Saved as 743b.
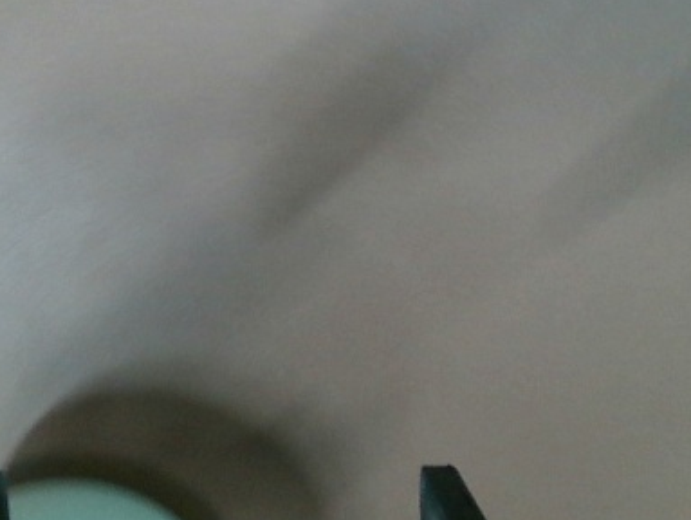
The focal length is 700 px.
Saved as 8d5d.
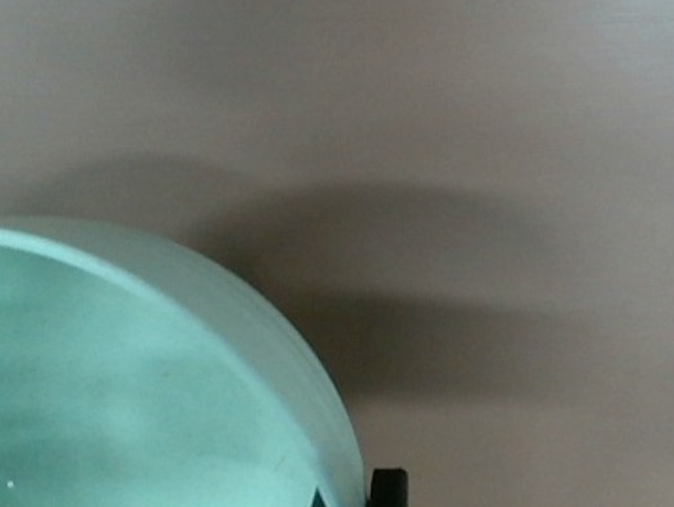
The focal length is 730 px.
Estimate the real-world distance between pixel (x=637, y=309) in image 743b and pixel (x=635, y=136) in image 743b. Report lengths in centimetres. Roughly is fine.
Roughly 6 centimeters.
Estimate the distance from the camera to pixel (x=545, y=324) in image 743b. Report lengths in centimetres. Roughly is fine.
Roughly 24 centimeters.
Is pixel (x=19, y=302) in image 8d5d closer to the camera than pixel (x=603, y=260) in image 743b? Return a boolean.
True
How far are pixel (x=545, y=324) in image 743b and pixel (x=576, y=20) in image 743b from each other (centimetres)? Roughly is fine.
Roughly 10 centimeters.
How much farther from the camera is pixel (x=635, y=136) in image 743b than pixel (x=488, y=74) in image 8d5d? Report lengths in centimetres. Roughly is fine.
4 centimeters.
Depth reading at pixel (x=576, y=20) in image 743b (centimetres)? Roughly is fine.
Roughly 20 centimeters.
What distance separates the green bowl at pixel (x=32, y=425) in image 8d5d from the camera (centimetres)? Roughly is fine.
Roughly 20 centimeters.
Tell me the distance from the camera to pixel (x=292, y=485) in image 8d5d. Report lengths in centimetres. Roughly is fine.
Roughly 20 centimeters.
